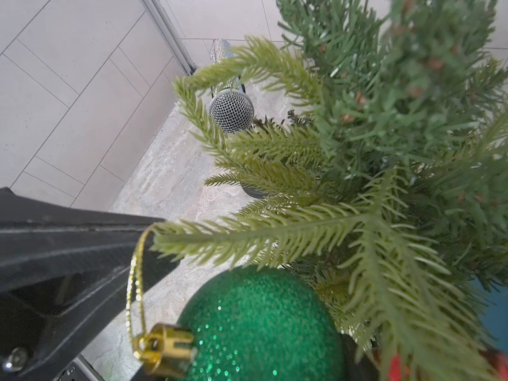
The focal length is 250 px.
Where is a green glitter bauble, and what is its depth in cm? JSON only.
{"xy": [268, 365], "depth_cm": 6.5}
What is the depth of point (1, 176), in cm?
50.0
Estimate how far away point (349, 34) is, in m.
0.12
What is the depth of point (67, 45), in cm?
52.0
